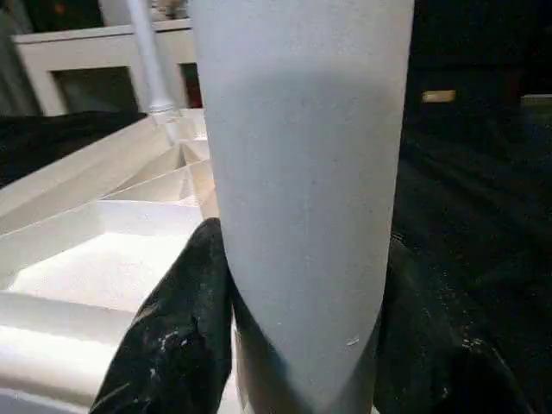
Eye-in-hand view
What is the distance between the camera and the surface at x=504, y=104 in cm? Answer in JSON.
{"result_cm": 63.5}
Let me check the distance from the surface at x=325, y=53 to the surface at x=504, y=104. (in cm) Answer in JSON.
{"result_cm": 74.5}
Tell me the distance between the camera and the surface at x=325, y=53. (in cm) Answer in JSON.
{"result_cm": 4.9}
